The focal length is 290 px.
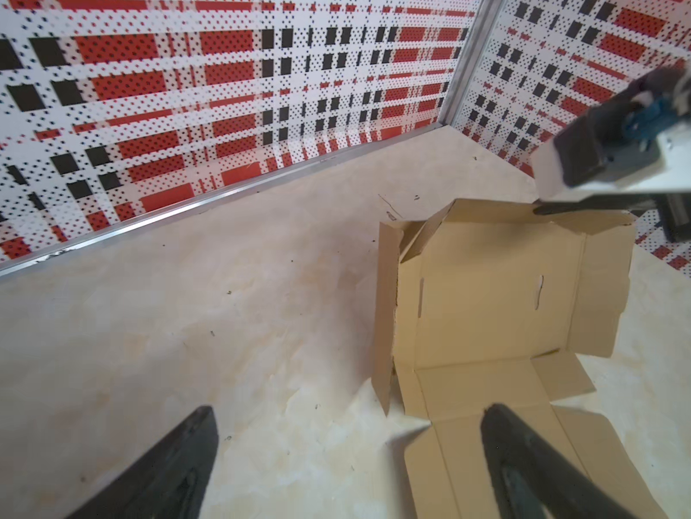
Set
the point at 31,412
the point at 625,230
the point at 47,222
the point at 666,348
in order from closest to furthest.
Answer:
1. the point at 31,412
2. the point at 625,230
3. the point at 47,222
4. the point at 666,348

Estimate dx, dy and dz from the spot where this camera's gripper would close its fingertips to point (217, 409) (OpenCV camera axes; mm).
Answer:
(-114, 74, 168)

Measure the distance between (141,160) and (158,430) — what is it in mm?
302

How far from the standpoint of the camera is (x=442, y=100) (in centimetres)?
72.1

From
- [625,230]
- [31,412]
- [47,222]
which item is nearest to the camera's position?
[31,412]

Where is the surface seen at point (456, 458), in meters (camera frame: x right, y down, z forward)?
(0.103, 0.171, 0.269)

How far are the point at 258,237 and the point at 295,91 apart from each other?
0.777ft

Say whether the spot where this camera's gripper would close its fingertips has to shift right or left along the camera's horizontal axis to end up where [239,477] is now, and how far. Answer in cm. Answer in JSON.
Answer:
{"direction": "left", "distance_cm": 8.6}

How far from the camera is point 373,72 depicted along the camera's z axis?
54.2 centimetres

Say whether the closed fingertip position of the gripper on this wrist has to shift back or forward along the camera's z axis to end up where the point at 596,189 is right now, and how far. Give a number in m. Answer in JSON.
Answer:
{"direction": "forward", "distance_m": 0.055}

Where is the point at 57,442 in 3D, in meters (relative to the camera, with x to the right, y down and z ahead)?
(-0.224, 0.132, 0.233)

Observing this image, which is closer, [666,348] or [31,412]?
[31,412]

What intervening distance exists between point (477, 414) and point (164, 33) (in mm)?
495

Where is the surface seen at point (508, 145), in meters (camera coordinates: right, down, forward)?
(0.397, -0.258, 0.697)

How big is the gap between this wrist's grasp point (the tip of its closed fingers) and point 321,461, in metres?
0.194

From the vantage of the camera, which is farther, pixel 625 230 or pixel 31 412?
pixel 625 230

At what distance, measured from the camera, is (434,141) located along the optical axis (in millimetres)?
651

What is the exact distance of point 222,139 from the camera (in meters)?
0.437

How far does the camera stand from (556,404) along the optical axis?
1.034 feet

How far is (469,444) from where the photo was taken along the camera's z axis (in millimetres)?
277

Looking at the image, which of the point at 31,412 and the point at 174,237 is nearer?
the point at 31,412

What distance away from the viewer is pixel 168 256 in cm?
35.3

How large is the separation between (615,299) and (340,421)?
1.021 feet

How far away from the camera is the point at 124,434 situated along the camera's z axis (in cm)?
24.2

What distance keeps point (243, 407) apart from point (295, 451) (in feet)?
0.192

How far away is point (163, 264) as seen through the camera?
1.130 ft

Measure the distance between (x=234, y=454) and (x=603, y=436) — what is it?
35.9cm
